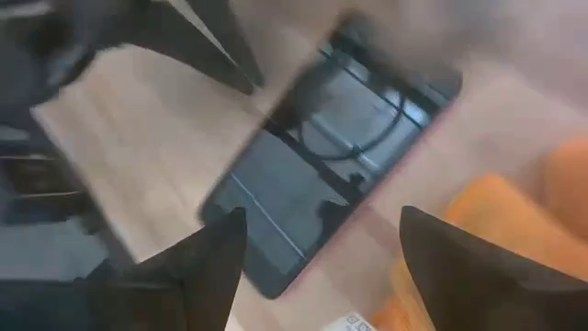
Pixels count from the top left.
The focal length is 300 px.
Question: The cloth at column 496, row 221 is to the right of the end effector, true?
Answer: yes

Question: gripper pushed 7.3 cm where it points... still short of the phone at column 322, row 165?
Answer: no

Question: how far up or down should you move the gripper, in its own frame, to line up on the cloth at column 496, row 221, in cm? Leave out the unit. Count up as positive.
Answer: -1.1

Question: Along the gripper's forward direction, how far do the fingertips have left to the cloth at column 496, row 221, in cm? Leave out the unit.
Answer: 1.6

